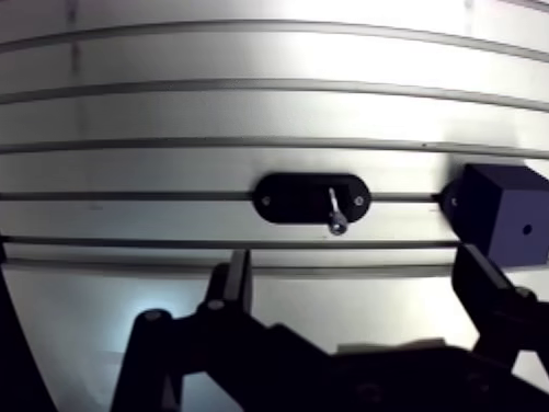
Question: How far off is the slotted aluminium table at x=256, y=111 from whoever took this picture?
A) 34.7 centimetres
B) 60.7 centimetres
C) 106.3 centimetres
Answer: A) 34.7 centimetres

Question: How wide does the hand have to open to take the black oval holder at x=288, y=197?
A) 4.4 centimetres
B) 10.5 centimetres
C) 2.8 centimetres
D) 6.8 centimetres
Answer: A) 4.4 centimetres

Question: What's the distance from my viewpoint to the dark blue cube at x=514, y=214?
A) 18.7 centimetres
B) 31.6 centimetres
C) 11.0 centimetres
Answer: B) 31.6 centimetres

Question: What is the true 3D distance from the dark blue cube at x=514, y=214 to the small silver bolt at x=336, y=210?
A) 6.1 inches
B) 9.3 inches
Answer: A) 6.1 inches

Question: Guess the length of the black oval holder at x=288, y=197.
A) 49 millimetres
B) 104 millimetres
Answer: B) 104 millimetres

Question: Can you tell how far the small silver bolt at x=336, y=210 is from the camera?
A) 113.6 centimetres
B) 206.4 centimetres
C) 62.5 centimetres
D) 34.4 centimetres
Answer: D) 34.4 centimetres

